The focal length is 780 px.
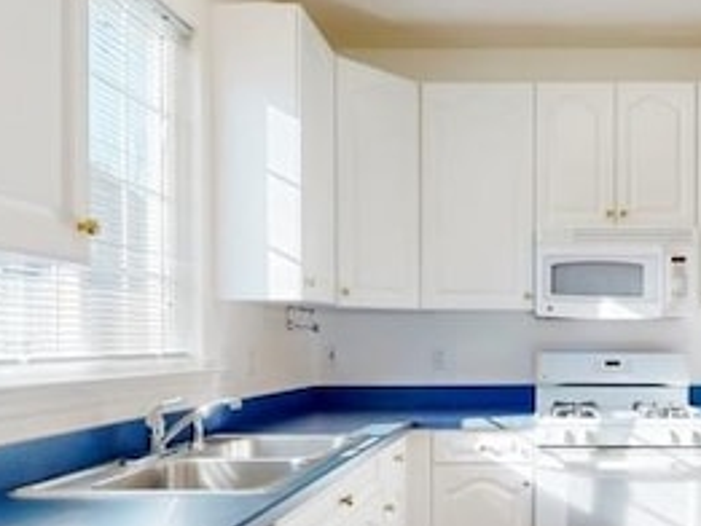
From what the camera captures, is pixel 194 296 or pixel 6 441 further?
pixel 194 296

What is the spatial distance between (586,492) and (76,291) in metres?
1.92

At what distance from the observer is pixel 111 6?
2.35 meters

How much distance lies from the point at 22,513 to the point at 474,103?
8.10 feet

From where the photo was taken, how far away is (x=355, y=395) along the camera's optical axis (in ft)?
12.3

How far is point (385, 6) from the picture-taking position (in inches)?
135

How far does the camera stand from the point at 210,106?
9.34 feet

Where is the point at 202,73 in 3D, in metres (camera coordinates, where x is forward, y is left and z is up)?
(2.80, 0.44, 0.60)

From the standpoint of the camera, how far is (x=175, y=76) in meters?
2.70

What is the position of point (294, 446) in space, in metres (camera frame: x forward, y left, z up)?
(2.57, 0.17, -0.59)

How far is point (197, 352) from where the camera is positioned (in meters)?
2.64

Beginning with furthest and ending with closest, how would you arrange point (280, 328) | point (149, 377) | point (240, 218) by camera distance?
point (280, 328) → point (240, 218) → point (149, 377)

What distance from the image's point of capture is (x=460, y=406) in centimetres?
362

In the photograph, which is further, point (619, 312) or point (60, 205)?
point (619, 312)

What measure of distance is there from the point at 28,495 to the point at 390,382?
7.14ft

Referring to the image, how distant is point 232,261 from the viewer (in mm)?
2772

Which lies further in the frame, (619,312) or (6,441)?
(619,312)

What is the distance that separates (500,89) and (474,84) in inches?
4.6

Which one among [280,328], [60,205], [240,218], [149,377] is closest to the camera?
[60,205]

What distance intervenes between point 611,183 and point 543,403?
3.40 ft

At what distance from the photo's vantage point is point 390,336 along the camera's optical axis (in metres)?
3.76

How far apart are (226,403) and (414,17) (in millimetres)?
1872

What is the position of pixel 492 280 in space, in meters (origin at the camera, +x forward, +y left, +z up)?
(3.35, -0.62, -0.07)
